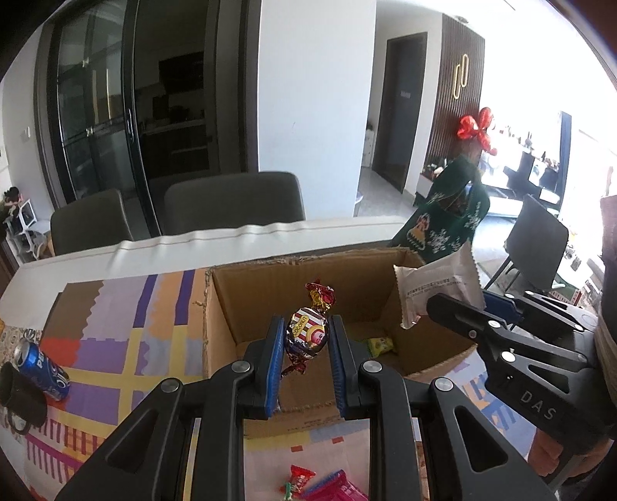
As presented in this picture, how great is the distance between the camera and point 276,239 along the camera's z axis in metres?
0.543

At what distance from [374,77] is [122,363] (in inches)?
158.10

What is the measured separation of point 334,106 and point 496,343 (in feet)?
4.309

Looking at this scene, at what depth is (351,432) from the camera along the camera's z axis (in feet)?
0.768

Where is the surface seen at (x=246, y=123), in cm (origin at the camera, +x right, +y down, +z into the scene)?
(-30.5, -70.8, 103.8)

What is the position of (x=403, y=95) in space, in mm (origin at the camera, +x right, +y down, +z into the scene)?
(1403, -2398, 2571)

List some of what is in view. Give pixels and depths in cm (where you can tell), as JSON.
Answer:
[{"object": "open corrugated cardboard box", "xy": [239, 304], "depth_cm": 26.6}, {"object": "dark mug", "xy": [19, 397]}, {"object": "blue soda can", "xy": [41, 366]}, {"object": "small yellow-green wrapper", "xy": [380, 344], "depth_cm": 31.1}, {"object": "table", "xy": [116, 331], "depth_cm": 31.1}, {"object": "crinkly foil-wrapped candy", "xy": [307, 339], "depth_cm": 11.2}]

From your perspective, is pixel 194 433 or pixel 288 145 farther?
pixel 288 145

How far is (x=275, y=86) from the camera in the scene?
93.7 centimetres

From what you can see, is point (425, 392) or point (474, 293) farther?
point (474, 293)

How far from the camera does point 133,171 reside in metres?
1.095

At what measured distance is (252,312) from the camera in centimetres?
28.1

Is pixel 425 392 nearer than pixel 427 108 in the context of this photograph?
Yes

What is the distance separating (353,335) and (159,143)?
11.154 ft

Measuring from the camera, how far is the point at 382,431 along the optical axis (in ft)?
0.161

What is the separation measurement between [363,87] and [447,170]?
1051 mm

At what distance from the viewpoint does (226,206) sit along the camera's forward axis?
0.575 meters

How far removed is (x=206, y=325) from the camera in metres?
0.176
